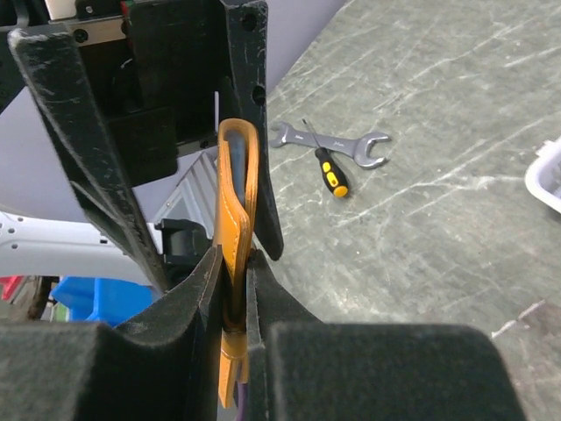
The depth of pixel x=516, y=41 is 417 mm.
Pixel x=148, y=313 and pixel x=516, y=41 are 480 mm apart.
The distance from the camera to pixel x=118, y=82 is 172 mm.
Pixel x=3, y=51 and pixel x=28, y=124 are 457 mm apart.
The segment joining pixel x=483, y=214 and pixel x=356, y=83 has a length of 263 mm.
Pixel x=3, y=51 lies at roughly 201 mm from the camera.
Seen from the camera, pixel x=148, y=313 lies at a depth of 78 mm.
The camera sees pixel x=356, y=83 at a depth of 547 mm.
